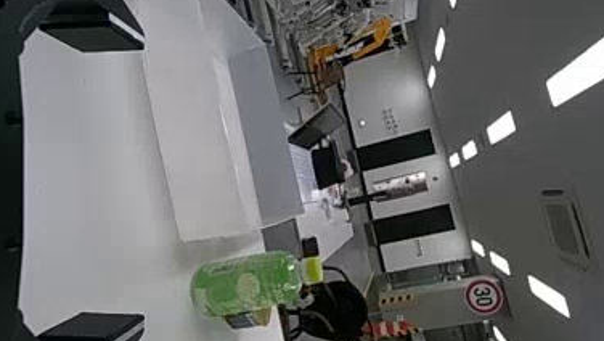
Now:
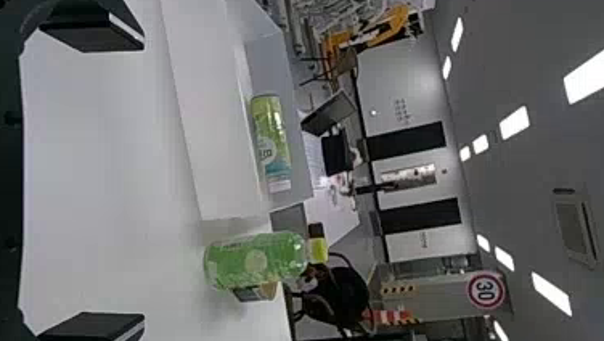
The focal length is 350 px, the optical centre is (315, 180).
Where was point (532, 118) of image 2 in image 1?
[518, 122]
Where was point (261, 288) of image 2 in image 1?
[254, 314]
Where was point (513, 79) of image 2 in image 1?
[497, 85]
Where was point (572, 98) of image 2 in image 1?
[556, 101]
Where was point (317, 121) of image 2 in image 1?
[306, 134]
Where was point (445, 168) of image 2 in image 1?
[436, 175]
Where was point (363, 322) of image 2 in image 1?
[363, 337]
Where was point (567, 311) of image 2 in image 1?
[565, 312]
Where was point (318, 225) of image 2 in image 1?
[312, 240]
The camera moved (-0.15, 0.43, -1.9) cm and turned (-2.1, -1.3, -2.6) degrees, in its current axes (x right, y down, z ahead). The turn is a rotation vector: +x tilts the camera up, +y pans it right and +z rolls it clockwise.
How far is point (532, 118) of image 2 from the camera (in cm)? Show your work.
Match in image 1: (518, 122)
Lens distortion: small
With the camera's turn undone = (518, 122) rotated by (2.1, 1.3, 2.6) degrees = (533, 118)
Disparity in x = 533 - 532 = 1 px, too small to triangulate
Depth: about 439.6 cm
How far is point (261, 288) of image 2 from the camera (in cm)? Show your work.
Match in image 1: (254, 314)
Lens distortion: small
With the camera's turn undone = (254, 314) rotated by (2.1, 1.3, 2.6) degrees = (257, 296)
Disparity in y = 296 - 288 = 8 px, too small to triangulate
Depth: about 48.1 cm
